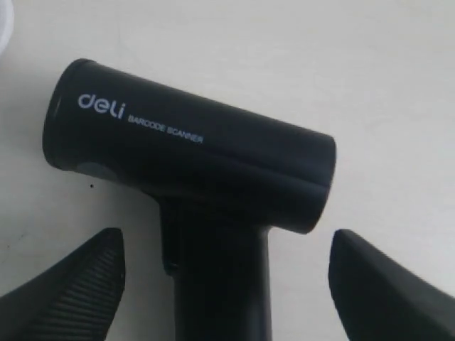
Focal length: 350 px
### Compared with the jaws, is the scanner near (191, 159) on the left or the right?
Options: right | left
left

